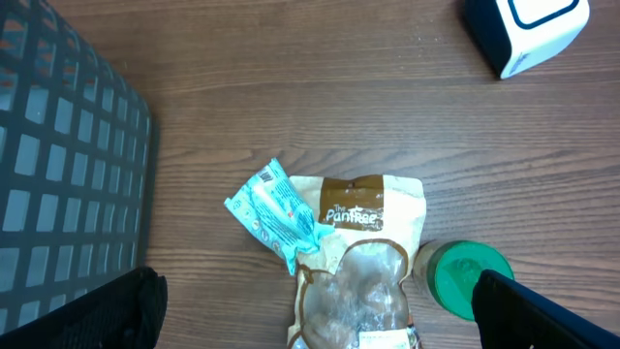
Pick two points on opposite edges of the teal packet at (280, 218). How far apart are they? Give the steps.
True size ≈ 6.2 cm
Edges: (258, 238), (301, 200)
Apparent size = √((301 - 258)² + (238 - 200)²) = 57 px
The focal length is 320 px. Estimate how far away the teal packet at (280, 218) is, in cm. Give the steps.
Depth = focal length · true size / apparent size = 320 · 6.2 / 57 = 34.8 cm
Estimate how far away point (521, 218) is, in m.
0.345
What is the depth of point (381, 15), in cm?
41.0
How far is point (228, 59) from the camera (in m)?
0.418
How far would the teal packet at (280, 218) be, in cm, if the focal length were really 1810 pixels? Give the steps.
Depth = focal length · true size / apparent size = 1810 · 6.2 / 57 = 196.9 cm
